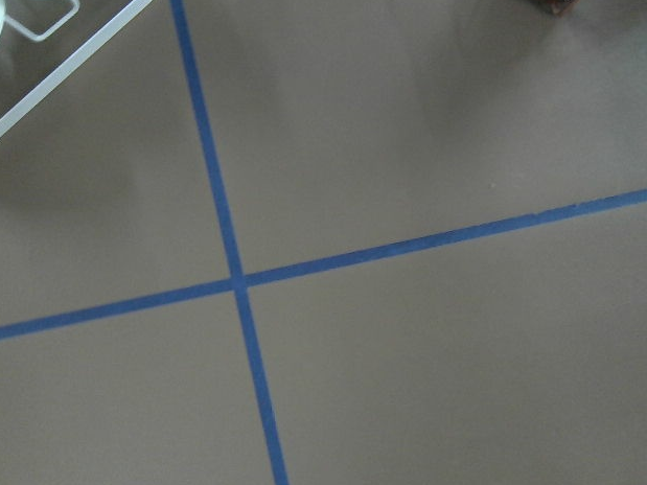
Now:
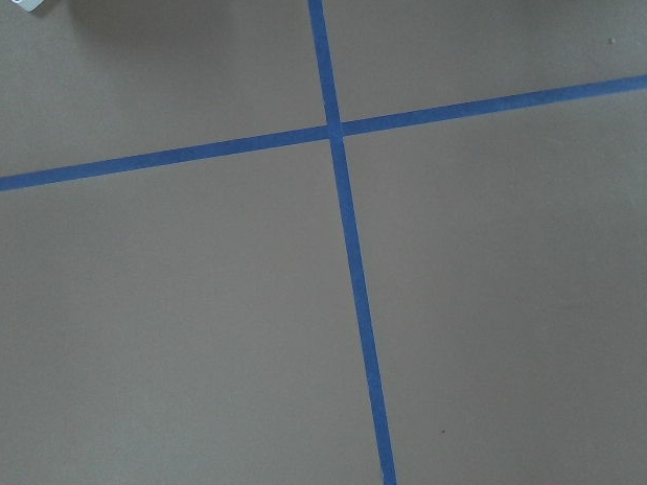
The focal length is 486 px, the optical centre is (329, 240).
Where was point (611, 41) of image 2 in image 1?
[491, 186]
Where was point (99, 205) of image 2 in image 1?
[9, 367]
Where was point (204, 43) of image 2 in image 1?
[111, 206]
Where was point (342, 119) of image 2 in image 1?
[245, 272]
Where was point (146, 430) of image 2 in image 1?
out of view
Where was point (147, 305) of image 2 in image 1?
[58, 466]
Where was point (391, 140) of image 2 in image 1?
[293, 288]
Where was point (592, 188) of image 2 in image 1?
[486, 324]
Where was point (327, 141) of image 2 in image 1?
[232, 293]
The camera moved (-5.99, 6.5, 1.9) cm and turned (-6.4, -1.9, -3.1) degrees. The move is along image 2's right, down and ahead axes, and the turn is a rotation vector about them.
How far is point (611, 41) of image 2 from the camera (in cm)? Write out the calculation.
Same point in image 1: (491, 186)
Lens distortion: small
Corrected for the turn = (491, 186) rotated by (6.4, 1.9, 3.1) degrees = (517, 139)
Shift in y = 139 - 41 = 98 px
Pixels from centre = 139 - 240 = -101 px
Depth = (focal length * move down - pixels from centre * move ahead) / shift = (486 * 6.5 - (-101) * 1.9) / 98 = (3159 - (-191.9)) / 98 = 3350.9 / 98 = 34.2 cm
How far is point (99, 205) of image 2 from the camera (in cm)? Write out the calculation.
Same point in image 1: (9, 367)
Lens distortion: small
Corrected for the turn = (9, 367) rotated by (6.4, 1.9, 3.1) degrees = (33, 292)
Shift in y = 292 - 205 = 87 px
Pixels from centre = 292 - 240 = 52 px
Depth = (focal length * move down - pixels from centre * move ahead) / shift = (486 * 6.5 - 52 * 1.9) / 87 = (3159 - 98.8) / 87 = 3060.2 / 87 = 35.2 cm
